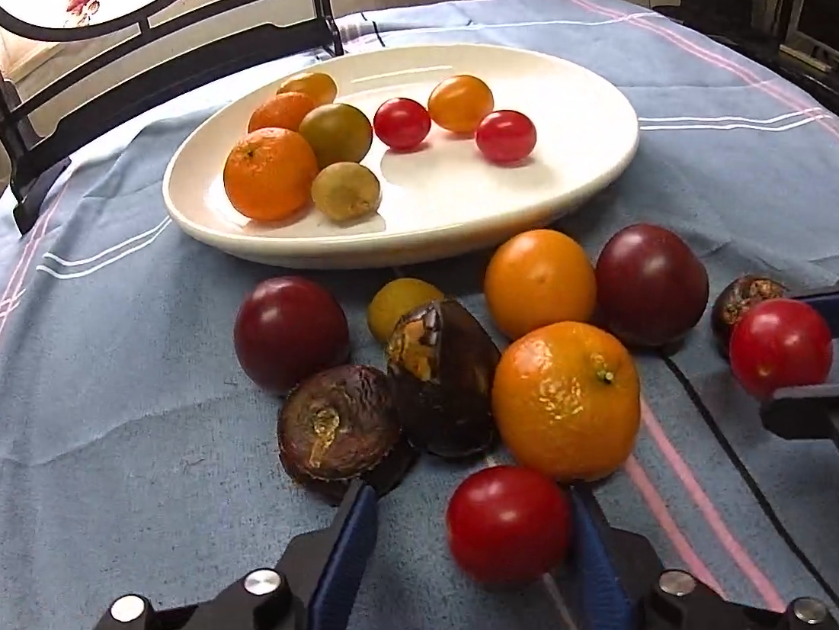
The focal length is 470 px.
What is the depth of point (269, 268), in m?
0.19
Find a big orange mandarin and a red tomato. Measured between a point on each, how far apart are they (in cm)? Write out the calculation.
Big orange mandarin: pixel (565, 387), depth: about 11.0 cm
Red tomato: pixel (506, 517), depth: about 10.0 cm
Offset across the image: about 3.2 cm
Depth offset = 11.0 - 10.0 = 1.0 cm
Total distance = sqrt(offset across the image^2 + depth offset^2) = sqrt(3.2^2 + 1.0^2) = 3.4 cm
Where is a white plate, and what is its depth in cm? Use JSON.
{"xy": [446, 200], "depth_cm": 20.4}
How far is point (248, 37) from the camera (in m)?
0.32
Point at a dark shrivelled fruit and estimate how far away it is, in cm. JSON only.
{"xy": [337, 428], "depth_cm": 12.3}
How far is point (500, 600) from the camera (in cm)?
11.1
